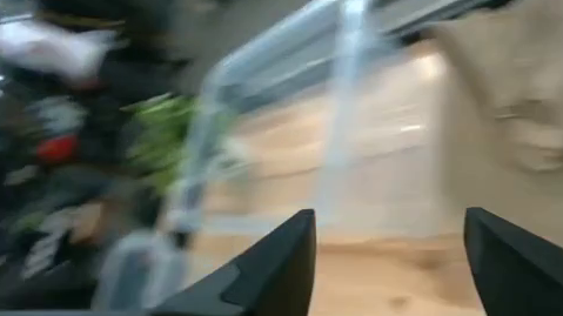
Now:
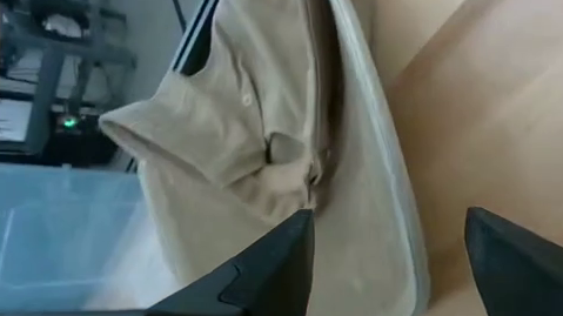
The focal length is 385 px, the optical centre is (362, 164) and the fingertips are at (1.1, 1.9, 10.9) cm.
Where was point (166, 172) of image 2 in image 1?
[455, 86]
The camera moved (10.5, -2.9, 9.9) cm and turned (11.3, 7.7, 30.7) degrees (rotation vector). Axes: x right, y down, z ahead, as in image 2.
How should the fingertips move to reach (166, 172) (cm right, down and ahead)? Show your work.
In image 1: (455, 86)
Lens distortion: small
With the camera's turn undone = (455, 86) rotated by (-11.3, -7.7, -30.7) degrees = (371, 139)
Disparity in x = 371 - 166 = 205 px
Pixels from centre = 371 - 362 = 9 px
Depth = (focal length × move right - pixels from centre × move ahead) / disparity = (385 × 10.5 - 9 × 9.9) / 205 = (4042.5 - 89.1) / 205 = 3953.4 / 205 = 19.3 cm
Right of the camera = (x - centre x) × depth / focal length = (166 - 362) × 19.3 / 385 = -9.8 cm
Down from the camera = (y - centre y) × depth / focal length = (172 - 164) × 19.3 / 385 = 0.4 cm
Offset = (right, down, depth) - fingertips = (-9.8, 0.4, 19.3) - (1.1, 1.9, 10.9) = (-10.9, -1.5, 8.4) cm
If I closed now, would that point be between the fingertips? no
